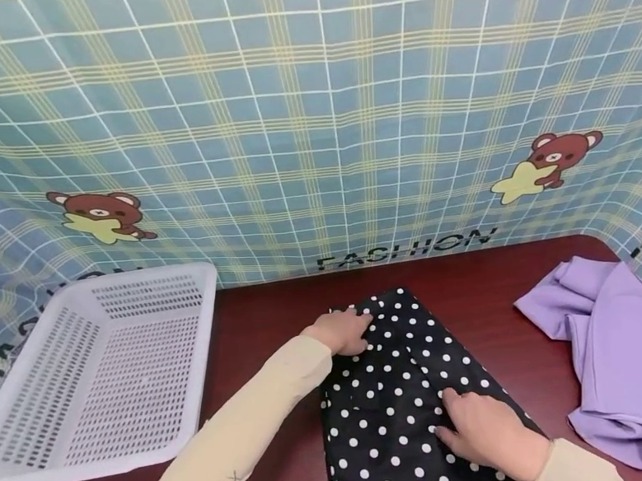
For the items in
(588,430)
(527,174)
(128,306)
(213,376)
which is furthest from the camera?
(128,306)

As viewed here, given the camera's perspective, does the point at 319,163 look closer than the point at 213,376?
Yes

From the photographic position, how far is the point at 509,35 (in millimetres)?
378

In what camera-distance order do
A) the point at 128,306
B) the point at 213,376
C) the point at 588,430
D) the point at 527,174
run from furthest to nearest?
the point at 128,306
the point at 213,376
the point at 527,174
the point at 588,430

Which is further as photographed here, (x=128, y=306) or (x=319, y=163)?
(x=128, y=306)

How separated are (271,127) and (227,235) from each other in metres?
0.22

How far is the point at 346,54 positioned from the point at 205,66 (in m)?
0.14

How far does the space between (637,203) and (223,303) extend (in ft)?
2.58

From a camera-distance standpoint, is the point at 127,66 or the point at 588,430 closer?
the point at 127,66

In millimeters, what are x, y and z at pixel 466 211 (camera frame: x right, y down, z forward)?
(237, -53, 612)

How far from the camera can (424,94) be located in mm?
432

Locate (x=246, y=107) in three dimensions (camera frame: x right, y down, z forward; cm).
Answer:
(-7.8, -15.5, 42.5)

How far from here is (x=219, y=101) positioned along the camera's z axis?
0.42 metres

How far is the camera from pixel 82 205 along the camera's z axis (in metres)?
0.53

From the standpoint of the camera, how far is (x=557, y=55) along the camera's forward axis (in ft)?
1.31

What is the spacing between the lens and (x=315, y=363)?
42.7 cm

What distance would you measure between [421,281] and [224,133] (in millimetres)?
458

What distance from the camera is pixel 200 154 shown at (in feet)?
1.53

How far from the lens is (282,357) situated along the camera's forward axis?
43.0 centimetres

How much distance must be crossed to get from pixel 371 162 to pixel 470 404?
345 mm

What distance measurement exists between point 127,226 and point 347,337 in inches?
14.07

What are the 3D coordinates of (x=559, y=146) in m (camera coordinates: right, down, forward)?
(0.336, -0.146, 0.522)

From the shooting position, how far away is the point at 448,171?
519 mm
